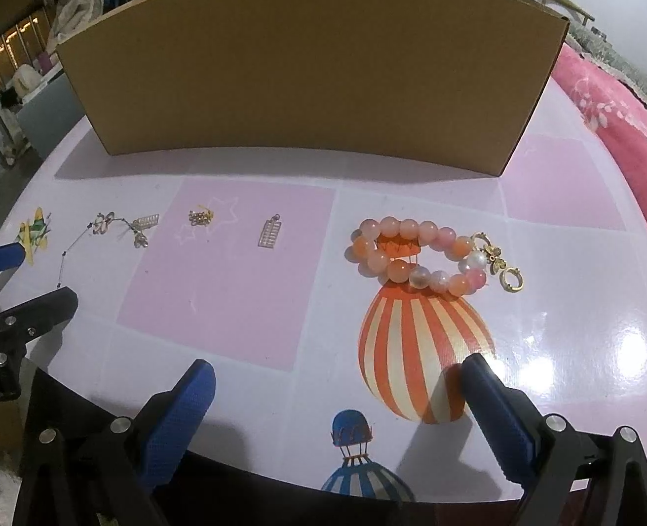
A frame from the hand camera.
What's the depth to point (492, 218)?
14.7 centimeters

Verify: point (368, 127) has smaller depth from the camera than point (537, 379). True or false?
false

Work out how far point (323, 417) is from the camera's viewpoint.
10.3 centimeters

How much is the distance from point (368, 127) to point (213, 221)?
9.8 centimeters

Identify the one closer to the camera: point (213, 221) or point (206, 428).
point (206, 428)

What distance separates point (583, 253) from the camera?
12.7 centimeters

